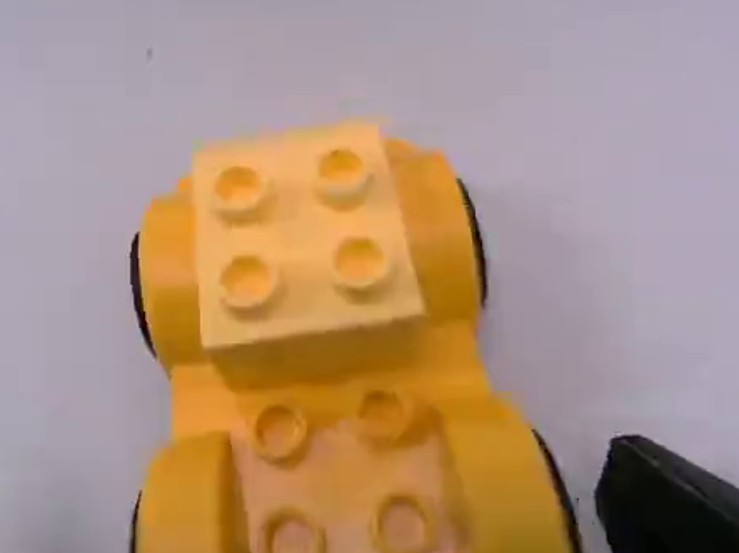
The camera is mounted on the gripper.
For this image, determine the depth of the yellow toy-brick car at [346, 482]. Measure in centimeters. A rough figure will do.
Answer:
Around 9 cm.
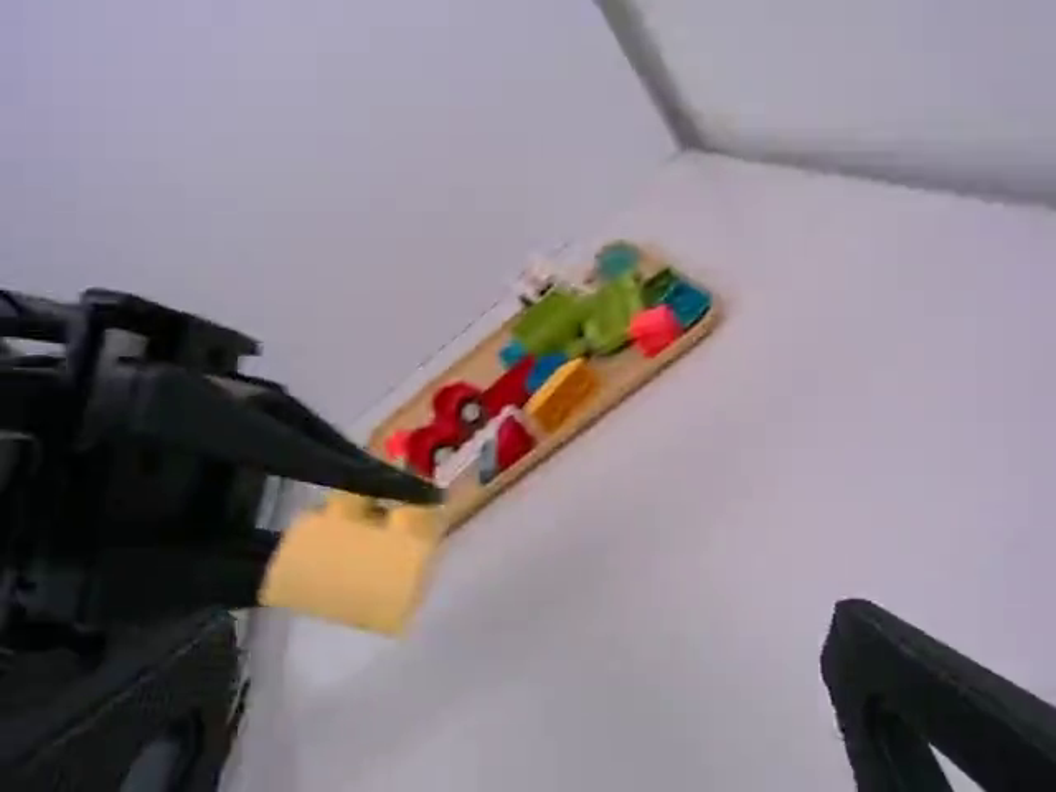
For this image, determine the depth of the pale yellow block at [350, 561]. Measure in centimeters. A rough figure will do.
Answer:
Around 15 cm.
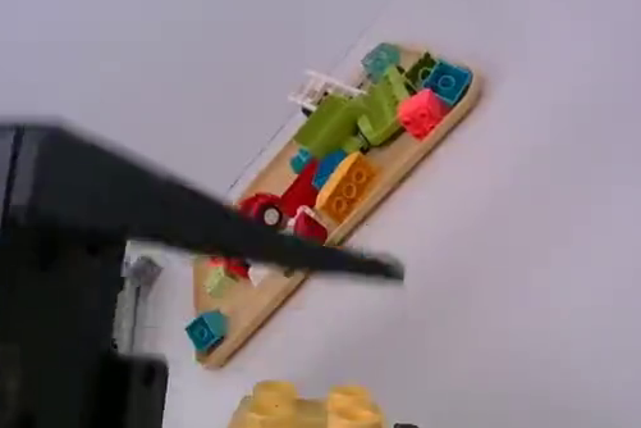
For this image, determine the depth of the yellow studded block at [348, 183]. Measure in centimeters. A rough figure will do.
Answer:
Around 45 cm.
